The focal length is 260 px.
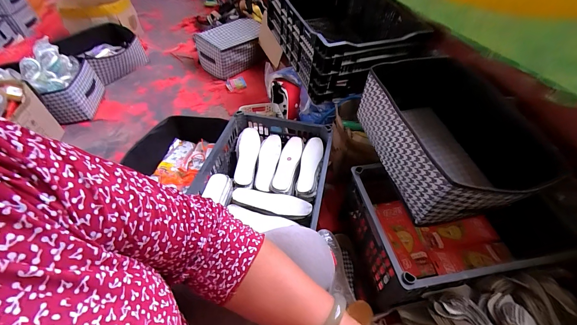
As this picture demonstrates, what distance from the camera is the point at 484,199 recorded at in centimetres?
53.5

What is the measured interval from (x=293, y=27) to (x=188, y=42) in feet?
4.615

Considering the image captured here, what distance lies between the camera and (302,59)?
1010mm

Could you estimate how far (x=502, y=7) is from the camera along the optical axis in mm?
1382

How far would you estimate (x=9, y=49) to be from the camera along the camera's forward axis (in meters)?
1.825

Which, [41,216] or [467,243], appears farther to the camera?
[467,243]

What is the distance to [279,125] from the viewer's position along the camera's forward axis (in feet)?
3.026

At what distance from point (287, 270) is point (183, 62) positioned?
193.2cm

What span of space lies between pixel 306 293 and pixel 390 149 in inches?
19.17

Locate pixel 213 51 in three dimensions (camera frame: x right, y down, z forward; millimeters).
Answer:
(-447, -658, 1565)

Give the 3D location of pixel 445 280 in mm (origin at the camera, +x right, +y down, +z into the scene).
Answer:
(331, 248, 556)

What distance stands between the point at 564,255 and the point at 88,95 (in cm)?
192.8

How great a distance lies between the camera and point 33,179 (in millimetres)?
173

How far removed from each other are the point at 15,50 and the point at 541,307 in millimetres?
3006

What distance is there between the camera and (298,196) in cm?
77.5

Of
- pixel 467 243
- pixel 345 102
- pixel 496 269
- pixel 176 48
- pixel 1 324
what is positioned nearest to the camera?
pixel 1 324

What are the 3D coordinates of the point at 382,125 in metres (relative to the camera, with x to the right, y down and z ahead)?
(0.254, -0.100, 0.709)

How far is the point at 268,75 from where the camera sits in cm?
136.0

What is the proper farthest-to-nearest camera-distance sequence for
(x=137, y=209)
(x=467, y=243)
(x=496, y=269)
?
(x=467, y=243) > (x=496, y=269) > (x=137, y=209)

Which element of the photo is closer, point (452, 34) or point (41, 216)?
point (41, 216)

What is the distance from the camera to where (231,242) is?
0.318m

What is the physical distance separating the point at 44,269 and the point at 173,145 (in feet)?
3.356

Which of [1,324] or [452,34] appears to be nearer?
[1,324]
